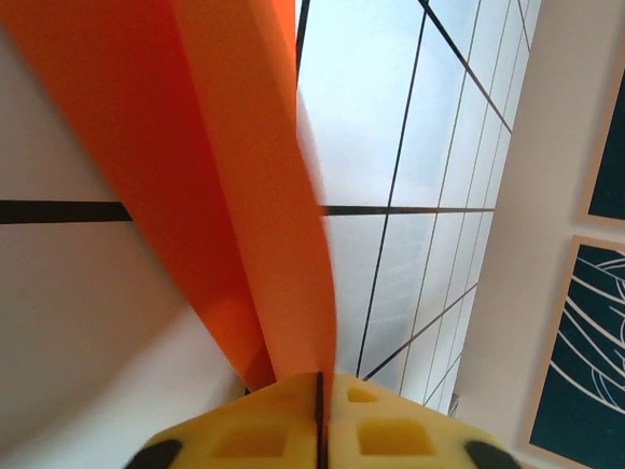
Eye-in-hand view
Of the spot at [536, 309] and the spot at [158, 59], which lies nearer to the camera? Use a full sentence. Of the spot at [536, 309] and the spot at [158, 59], the one in front from the camera's view is the spot at [158, 59].
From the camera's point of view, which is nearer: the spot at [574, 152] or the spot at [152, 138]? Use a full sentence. Measured from the camera, the closer of the spot at [574, 152] and the spot at [152, 138] is the spot at [152, 138].
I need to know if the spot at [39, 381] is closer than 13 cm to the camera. Yes
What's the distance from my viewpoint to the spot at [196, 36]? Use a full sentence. From where the picture was taken, the spot at [196, 36] is about 7.6 cm away.
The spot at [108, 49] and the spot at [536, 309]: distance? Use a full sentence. In the real scene, the spot at [108, 49] and the spot at [536, 309] are separated by 65.9 cm, point to point.
